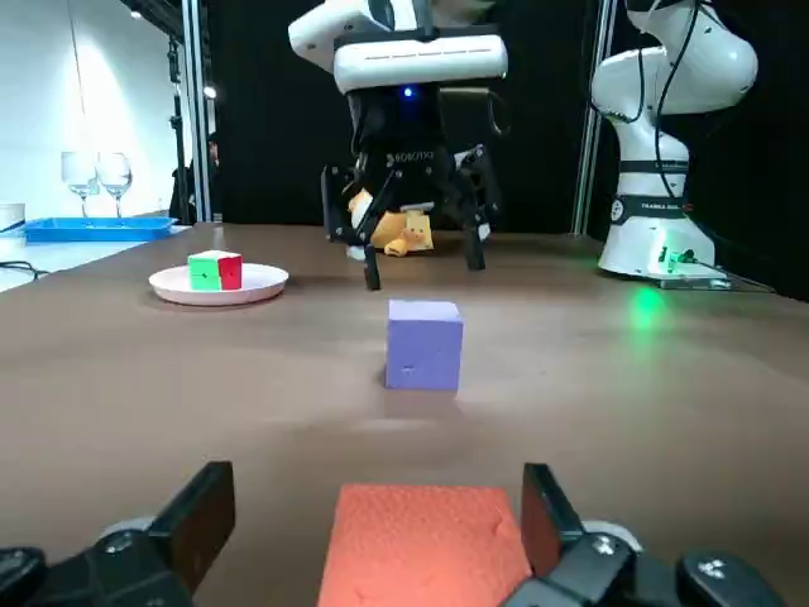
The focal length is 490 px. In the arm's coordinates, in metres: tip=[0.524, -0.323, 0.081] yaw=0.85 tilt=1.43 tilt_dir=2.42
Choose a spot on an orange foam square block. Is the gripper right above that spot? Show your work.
Orange foam square block: pixel (424, 548)
Where the gripper would land: (380, 521)
Gap right in the picture ≈ 0.014 m
Gap up in the picture ≈ -0.012 m
Picture right, in the arm's axes = (cos(yaw), sin(yaw)) = (cos(0.85), sin(0.85)) = (0.660, 0.751)
Picture up, in the arm's axes = (-sin(yaw), cos(yaw)) = (-0.751, 0.660)
Move = gap right × picture right + gap up × picture up = 0.014 × (0.660, 0.751) + (-0.012) × (-0.751, 0.660) = (0.018, 0.003) m
Goal = tip + move = (0.524, -0.323) + (0.018, 0.003) = (0.542, -0.320) m
Length of the move = √(0.018² + 0.003²) = 0.018 m
Lined up (within 0.02 m)? 0.018 < 0.02, so yes
